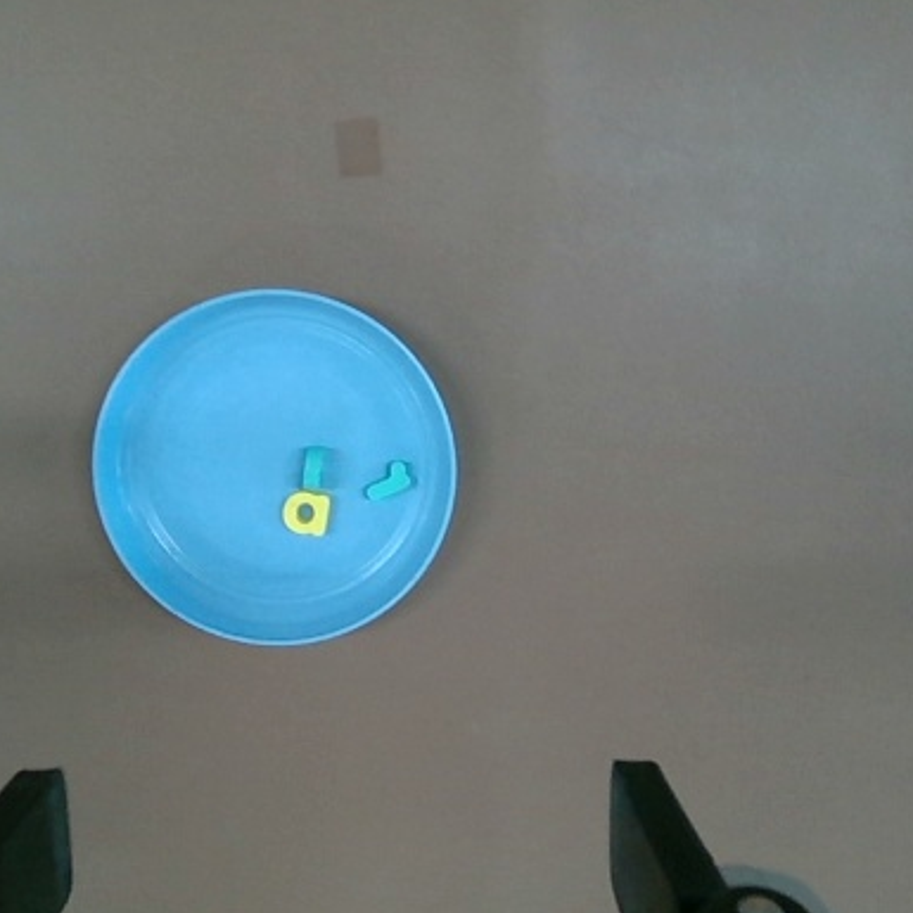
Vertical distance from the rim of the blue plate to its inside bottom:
18 mm
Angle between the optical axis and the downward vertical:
12°
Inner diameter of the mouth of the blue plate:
188 mm
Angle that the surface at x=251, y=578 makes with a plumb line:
80°
